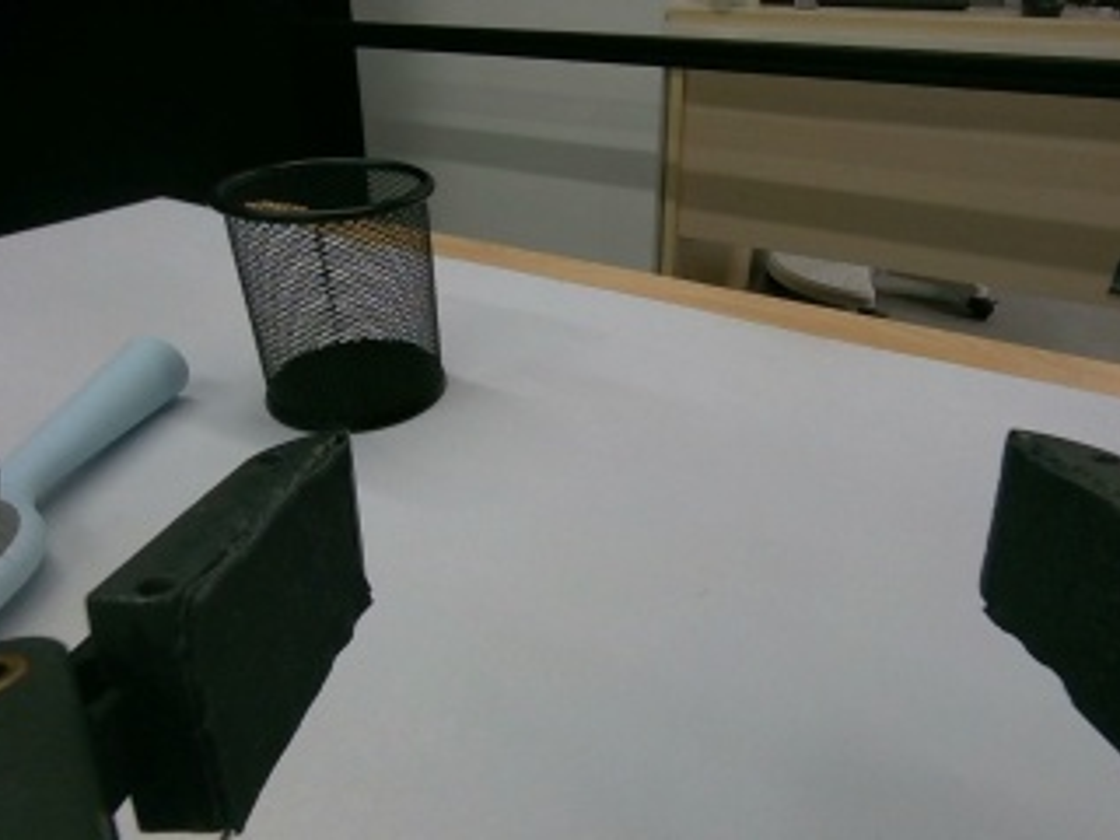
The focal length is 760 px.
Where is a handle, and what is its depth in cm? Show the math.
Location: (138, 379)
Endpoints: (70, 400), (107, 442)
Size in the image = √((107 - 70)² + (442 - 400)²) = 56 px
Actual size ≈ 2.4 cm
Depth = focal length × actual size / size in the image = 760 × 2.4 / 56 = 32.6 cm
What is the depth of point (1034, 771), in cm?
19.3
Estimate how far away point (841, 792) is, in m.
0.187
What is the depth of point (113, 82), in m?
1.343
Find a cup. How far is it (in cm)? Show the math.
Location: (323, 218)
Endpoints: (245, 299), (433, 288)
Size in the image = √((433 - 245)² + (299 - 288)²) = 188 px
Actual size ≈ 7.6 cm
Depth = focal length × actual size / size in the image = 760 × 7.6 / 188 = 30.7 cm
